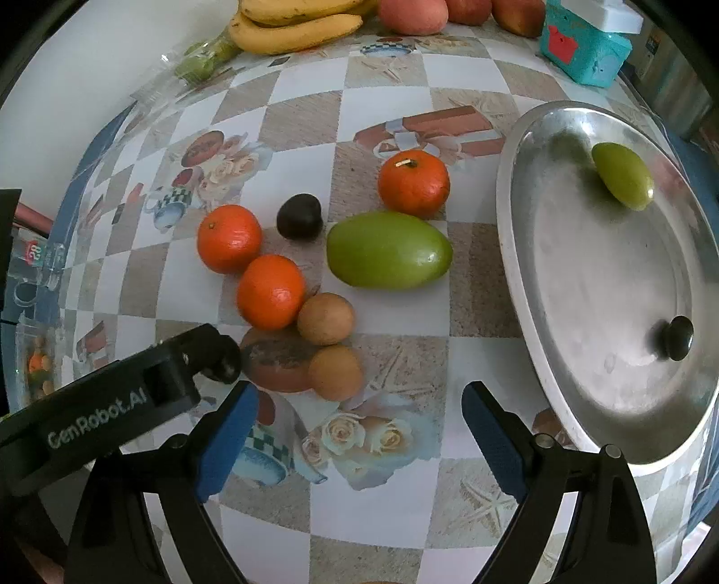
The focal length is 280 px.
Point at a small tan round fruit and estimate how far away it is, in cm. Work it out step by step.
Pixel: (326, 319)
Edges: (297, 319), (354, 319)
Apparent size = 354 − 297 = 57 px
Real size ≈ 2.6 cm
Distance = focal length × real size / apparent size = 280 × 2.6 / 57 = 12.8 cm
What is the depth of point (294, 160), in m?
0.17
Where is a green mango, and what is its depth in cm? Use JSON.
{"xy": [390, 250], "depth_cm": 11.2}
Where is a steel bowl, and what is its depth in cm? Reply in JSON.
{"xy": [592, 290], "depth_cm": 11.6}
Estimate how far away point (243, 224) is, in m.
0.14
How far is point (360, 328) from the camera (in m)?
0.14
